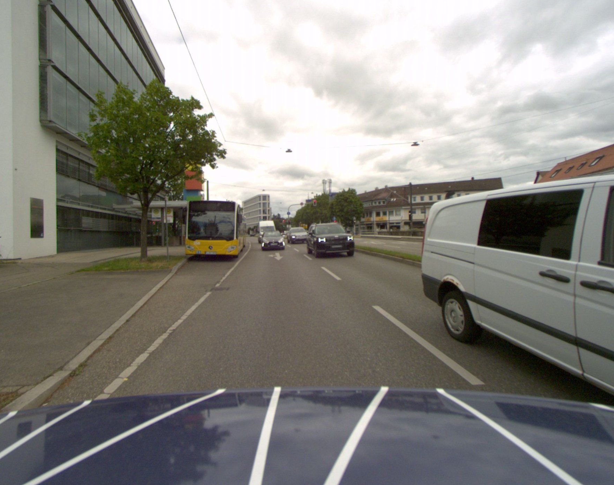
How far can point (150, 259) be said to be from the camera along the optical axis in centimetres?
1490

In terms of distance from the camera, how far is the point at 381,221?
80.9 m

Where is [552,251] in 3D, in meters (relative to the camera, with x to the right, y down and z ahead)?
(2.02, 0.06, 2.85)

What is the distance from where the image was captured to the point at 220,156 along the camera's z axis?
45.6ft

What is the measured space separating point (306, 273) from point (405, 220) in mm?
69823

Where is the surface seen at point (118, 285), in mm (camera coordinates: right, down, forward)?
(-5518, 1266, 8799)

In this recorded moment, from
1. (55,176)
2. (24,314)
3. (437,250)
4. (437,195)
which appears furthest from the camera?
(437,195)

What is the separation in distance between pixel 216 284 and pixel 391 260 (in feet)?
24.4

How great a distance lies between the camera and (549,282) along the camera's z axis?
286 cm

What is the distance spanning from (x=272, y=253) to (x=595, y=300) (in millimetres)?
19053

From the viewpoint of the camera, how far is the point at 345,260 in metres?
15.8

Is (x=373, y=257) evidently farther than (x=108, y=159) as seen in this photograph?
Yes

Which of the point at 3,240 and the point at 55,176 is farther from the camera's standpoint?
the point at 55,176

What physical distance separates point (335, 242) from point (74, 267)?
11.3m

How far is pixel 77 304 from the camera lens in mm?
6719

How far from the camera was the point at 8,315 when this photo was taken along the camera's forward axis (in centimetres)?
569

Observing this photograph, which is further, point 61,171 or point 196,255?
point 61,171

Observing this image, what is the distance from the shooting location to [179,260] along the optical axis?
14913 millimetres

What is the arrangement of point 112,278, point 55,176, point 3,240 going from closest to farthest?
1. point 112,278
2. point 3,240
3. point 55,176

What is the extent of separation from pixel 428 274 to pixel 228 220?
1343cm

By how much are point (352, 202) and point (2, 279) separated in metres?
70.8

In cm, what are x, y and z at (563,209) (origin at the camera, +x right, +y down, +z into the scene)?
(214, -28, 288)

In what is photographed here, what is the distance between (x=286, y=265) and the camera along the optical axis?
14.4 meters
